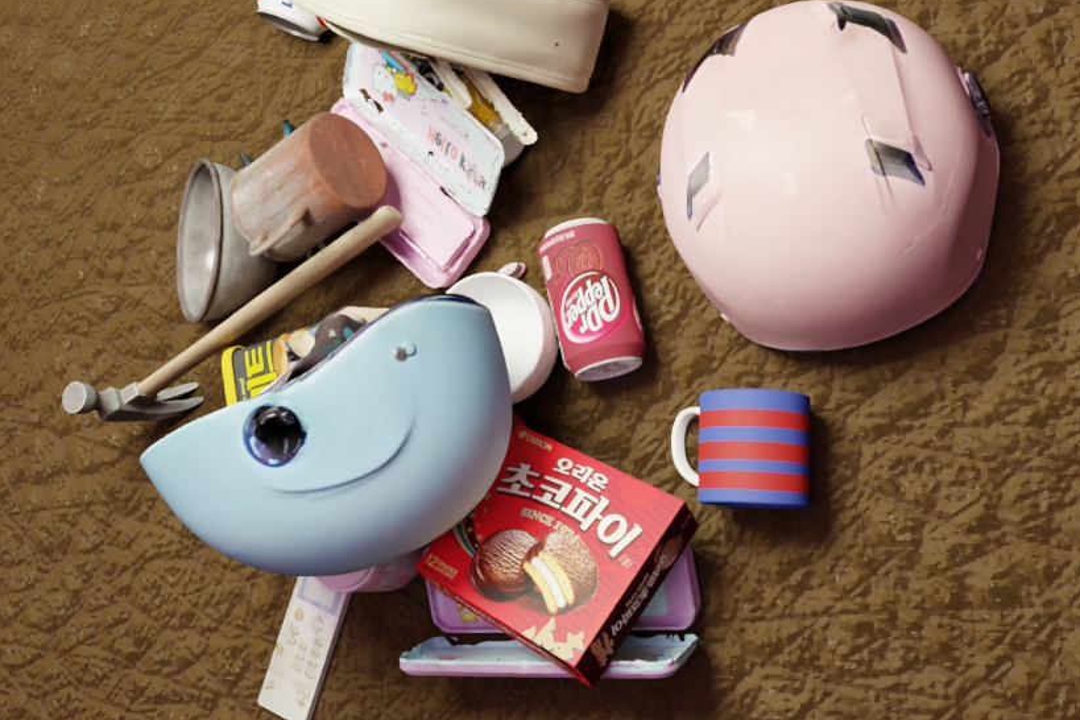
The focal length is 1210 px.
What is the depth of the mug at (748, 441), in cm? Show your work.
Opposite edges: (670, 446), (810, 446)
True size ≈ 9.8 cm
Size in pixels = 810 − 670 = 140 px
Depth = focal length × true size / size in pixels = 1210 × 9.8 / 140 = 84.7 cm
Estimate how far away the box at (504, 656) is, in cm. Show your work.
Opposite edges: (399, 656), (697, 614)
True size ≈ 21.6 cm
Size in pixels = √((697 − 399)² + (656 − 614)²) = 301 px
Depth = focal length × true size / size in pixels = 1210 × 21.6 / 301 = 86.8 cm
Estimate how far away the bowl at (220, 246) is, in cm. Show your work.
Opposite edges: (209, 160), (209, 323)
True size ≈ 14.5 cm
Size in pixels = 323 − 160 = 163 px
Depth = focal length × true size / size in pixels = 1210 × 14.5 / 163 = 107.6 cm
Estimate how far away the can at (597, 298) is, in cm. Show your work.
Opposite edges: (571, 219), (609, 379)
True size ≈ 12.5 cm
Size in pixels = √((609 − 571)² + (379 − 219)²) = 164 px
Depth = focal length × true size / size in pixels = 1210 × 12.5 / 164 = 92.2 cm
